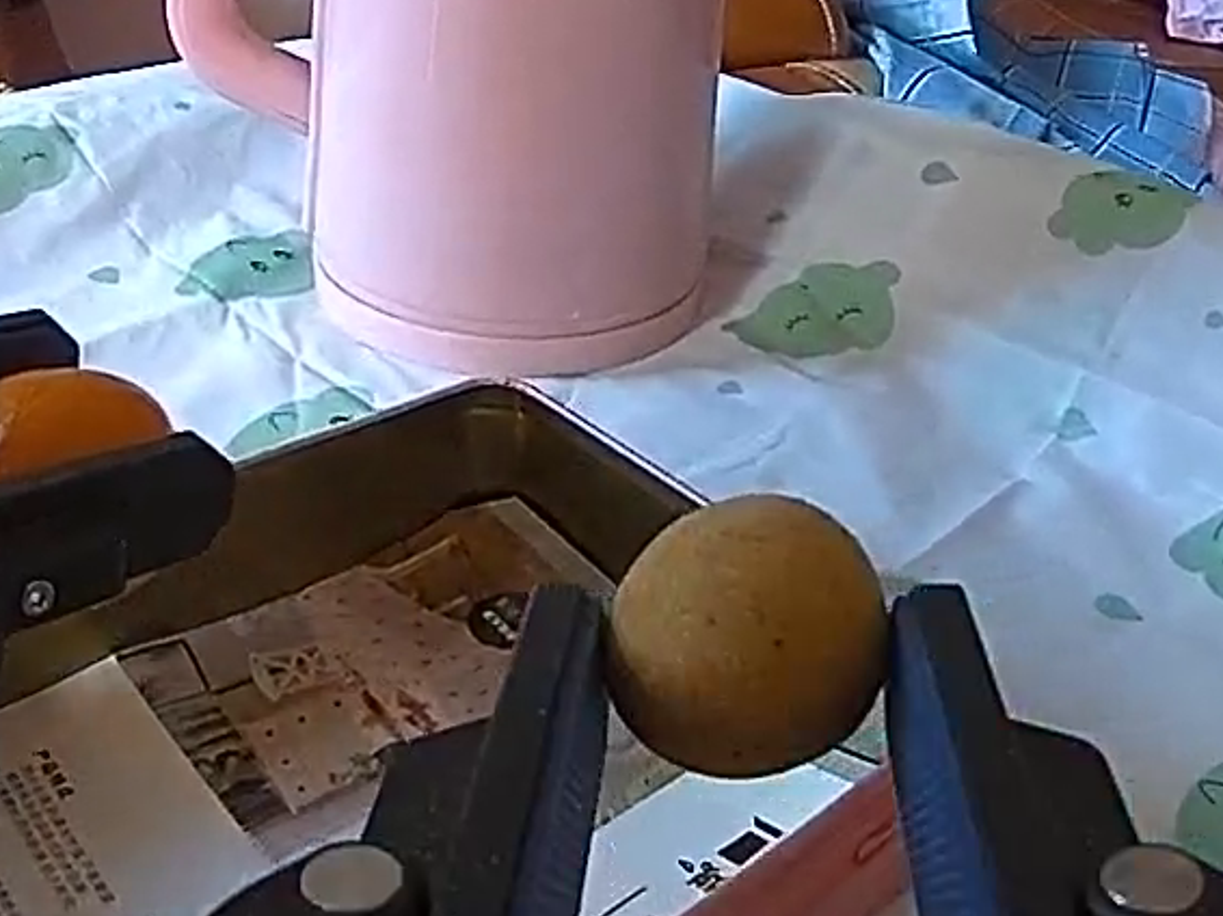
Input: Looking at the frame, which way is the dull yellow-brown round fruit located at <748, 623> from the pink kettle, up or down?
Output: Down
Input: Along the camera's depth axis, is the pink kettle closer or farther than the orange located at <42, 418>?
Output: Farther
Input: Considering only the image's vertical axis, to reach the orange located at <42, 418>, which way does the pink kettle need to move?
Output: Down
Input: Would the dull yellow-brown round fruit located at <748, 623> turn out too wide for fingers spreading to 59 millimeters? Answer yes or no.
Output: No
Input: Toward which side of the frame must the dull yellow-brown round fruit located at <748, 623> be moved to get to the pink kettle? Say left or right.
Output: Left
